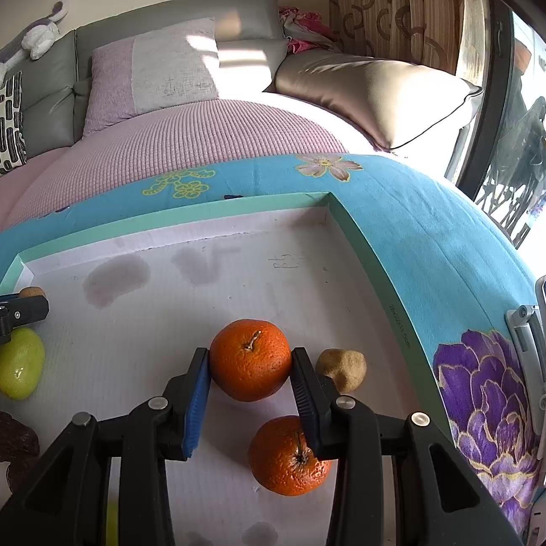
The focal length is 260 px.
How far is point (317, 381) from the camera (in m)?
0.09
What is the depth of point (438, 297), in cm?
14.8
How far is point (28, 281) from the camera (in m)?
0.18
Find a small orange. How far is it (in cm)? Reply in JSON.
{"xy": [282, 463], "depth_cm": 8.1}
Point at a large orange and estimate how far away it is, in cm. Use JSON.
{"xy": [250, 355], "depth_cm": 10.5}
